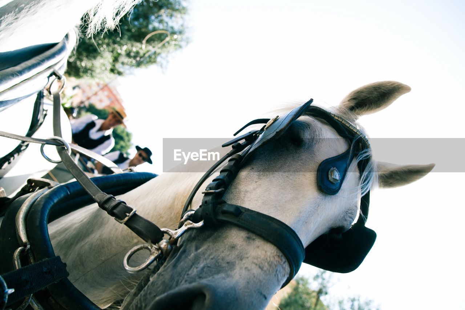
The point at x=309, y=146 has a depth from the camera of 0.692 m.
Measured from the camera, the silver metal clasp @ x=162, y=244 is 0.556 m away.
The distance from the camera to the metal ring @ x=147, y=261 is 0.545 m.
Between the point at x=166, y=203 and the point at x=14, y=261, the lens is nearest to the point at x=14, y=261.
